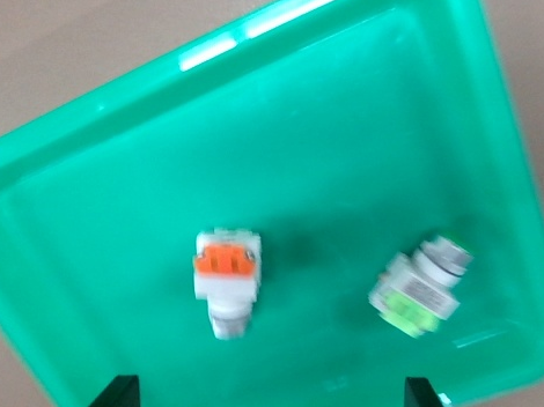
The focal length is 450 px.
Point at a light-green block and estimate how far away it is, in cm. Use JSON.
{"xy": [419, 288], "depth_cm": 26.1}
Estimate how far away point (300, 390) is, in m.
0.324
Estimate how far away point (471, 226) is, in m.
0.279
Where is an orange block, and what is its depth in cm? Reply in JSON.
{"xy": [229, 278], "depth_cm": 26.0}
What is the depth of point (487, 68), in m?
0.225
